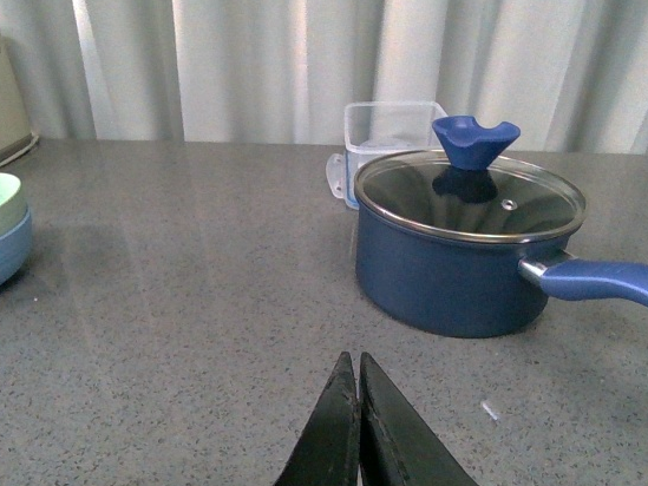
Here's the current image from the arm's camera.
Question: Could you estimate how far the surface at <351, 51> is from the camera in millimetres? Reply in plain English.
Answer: The depth is 701 mm.

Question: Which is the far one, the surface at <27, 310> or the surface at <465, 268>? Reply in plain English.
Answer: Farther: the surface at <27, 310>

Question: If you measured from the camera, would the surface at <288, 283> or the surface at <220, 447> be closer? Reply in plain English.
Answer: the surface at <220, 447>

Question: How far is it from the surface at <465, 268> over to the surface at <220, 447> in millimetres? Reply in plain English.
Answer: ~192 mm

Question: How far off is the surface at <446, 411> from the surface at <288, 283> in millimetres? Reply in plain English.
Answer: Best guess: 177 mm.

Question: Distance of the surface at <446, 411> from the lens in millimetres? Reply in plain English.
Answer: 293 mm.

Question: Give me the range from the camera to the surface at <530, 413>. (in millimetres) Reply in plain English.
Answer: 293 mm, roughly.

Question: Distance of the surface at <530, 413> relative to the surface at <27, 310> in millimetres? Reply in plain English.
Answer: approx 381 mm

